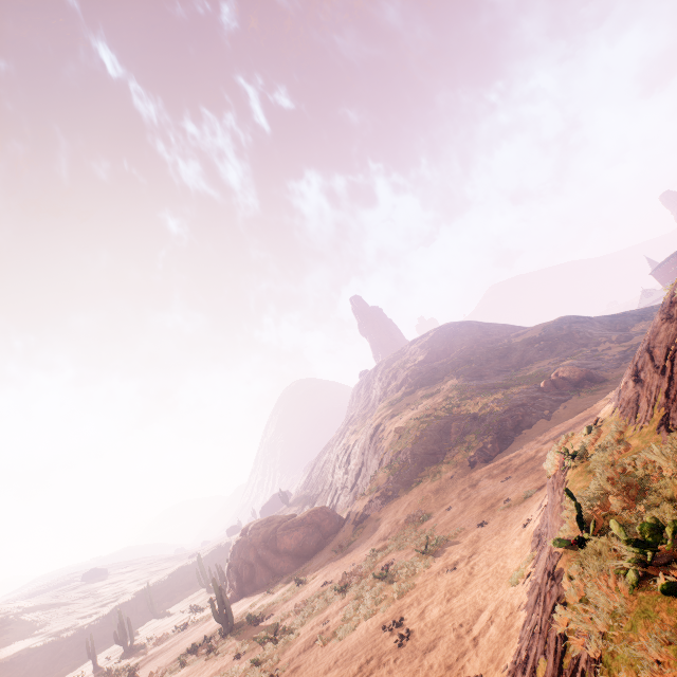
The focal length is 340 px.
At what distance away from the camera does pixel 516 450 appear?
26.6m

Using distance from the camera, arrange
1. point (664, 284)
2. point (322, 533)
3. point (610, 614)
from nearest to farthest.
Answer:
point (610, 614) < point (322, 533) < point (664, 284)

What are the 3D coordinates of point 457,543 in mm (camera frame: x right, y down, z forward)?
(5131, 8825, 14594)

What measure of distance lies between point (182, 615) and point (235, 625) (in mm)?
24331

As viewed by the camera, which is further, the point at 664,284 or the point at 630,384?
the point at 664,284

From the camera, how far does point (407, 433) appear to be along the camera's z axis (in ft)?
123

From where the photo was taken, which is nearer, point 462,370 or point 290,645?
point 290,645

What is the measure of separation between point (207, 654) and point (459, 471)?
1973cm

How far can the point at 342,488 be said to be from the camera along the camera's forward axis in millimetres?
52594

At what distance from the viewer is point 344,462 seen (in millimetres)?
55594

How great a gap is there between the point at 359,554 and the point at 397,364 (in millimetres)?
59032

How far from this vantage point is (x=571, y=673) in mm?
2859

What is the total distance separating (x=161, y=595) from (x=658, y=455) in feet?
252

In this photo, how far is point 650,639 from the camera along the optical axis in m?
2.35

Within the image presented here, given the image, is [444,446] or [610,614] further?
[444,446]

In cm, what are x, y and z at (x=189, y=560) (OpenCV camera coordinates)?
(-3002, 4476, 6838)

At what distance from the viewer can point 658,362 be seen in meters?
7.16

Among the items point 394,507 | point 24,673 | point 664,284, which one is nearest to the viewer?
point 394,507

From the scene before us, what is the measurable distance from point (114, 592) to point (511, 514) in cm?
8149

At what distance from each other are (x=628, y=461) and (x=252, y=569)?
3187 centimetres

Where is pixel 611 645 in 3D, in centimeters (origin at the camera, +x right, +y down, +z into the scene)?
(205, 230, 254)

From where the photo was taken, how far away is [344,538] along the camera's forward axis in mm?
27578

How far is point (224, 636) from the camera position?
1970 centimetres
